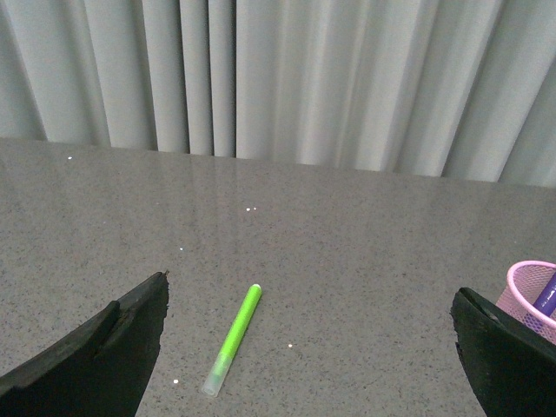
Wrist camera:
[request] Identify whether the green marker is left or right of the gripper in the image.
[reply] left
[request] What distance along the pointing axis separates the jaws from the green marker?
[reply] 0.148 m
